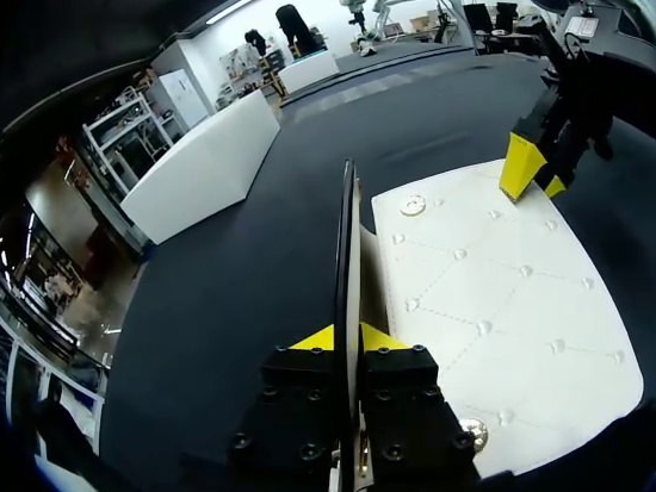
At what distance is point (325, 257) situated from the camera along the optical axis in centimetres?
26.7

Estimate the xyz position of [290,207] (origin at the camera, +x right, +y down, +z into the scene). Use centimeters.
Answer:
(-5.5, -5.6, 36.5)

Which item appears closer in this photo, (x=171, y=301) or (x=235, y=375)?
(x=235, y=375)

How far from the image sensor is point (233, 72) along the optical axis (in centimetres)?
411.9

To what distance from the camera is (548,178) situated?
0.421 feet

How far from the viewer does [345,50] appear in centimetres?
379.9

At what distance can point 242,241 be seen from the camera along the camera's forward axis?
361mm

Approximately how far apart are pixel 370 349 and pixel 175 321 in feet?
1.070

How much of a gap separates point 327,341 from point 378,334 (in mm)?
22

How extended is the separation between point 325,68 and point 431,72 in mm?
820

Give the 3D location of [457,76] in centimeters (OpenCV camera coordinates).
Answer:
(35.3, -47.4, 51.9)

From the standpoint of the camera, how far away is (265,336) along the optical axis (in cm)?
23.0

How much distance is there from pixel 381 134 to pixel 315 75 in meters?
1.137

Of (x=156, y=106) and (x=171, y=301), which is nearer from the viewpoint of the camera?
(x=171, y=301)

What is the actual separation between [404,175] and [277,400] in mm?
298

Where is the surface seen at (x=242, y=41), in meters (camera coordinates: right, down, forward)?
(-1.843, -4.081, 3.625)

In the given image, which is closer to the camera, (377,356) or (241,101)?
(377,356)

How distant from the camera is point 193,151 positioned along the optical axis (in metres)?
0.375

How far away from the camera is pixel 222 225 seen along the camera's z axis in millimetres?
426

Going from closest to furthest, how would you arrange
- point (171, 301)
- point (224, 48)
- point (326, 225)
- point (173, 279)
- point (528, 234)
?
point (528, 234), point (326, 225), point (171, 301), point (173, 279), point (224, 48)

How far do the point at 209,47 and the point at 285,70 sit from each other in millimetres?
4469

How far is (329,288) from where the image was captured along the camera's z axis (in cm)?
23.8

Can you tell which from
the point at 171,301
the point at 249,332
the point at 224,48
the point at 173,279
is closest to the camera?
the point at 249,332
